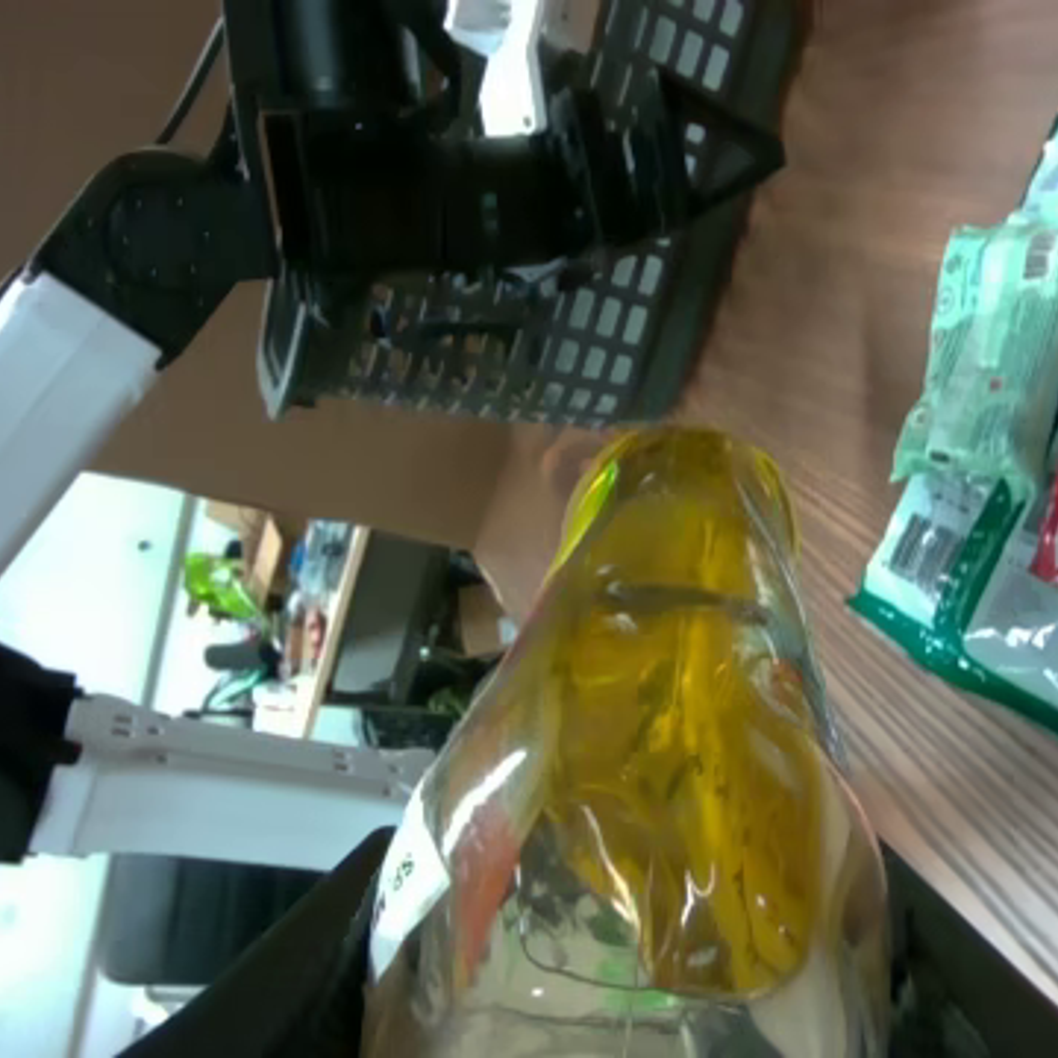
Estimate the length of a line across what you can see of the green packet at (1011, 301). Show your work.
Actual size ≈ 12.2 cm
Edge pixels: (965, 472), (1038, 206)
Size in the image = √((1038 − 965)² + (472 − 206)²) = 276 px
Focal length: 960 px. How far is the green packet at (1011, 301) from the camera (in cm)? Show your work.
Depth = focal length × actual size / size in the image = 960 × 12.2 / 276 = 42.4 cm
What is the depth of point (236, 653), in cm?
235.6
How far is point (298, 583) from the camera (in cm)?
216.8
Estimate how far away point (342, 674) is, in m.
2.736
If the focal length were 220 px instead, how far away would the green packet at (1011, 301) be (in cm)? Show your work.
Depth = focal length × actual size / size in the image = 220 × 12.2 / 276 = 9.7 cm
